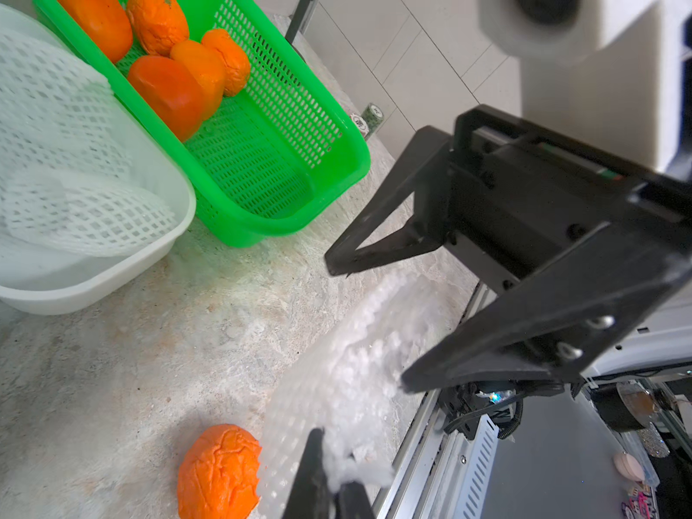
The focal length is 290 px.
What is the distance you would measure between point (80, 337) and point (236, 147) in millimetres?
281

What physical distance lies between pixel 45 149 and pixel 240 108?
0.893ft

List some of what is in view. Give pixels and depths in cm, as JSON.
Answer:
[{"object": "white tub", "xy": [53, 301], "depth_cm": 16.6}]

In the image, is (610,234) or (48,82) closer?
(610,234)

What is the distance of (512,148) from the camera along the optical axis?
12.9 cm

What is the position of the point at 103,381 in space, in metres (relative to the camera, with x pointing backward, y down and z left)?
(-0.207, 0.089, 0.190)

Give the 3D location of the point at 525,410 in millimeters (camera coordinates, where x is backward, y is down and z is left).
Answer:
(-528, 249, -312)

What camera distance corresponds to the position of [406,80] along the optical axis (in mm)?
679

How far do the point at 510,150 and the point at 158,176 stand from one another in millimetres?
268

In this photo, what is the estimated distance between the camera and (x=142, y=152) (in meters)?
0.25

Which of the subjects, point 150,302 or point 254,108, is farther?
point 254,108

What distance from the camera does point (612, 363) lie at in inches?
13.66

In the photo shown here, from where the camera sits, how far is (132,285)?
248mm

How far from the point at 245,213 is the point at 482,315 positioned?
0.20 m

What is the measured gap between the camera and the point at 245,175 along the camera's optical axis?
15.11 inches

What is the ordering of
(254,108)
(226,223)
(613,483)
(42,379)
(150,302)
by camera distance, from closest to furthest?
(42,379) < (150,302) < (226,223) < (254,108) < (613,483)

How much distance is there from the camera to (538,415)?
54.6 cm

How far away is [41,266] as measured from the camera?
8.36 inches
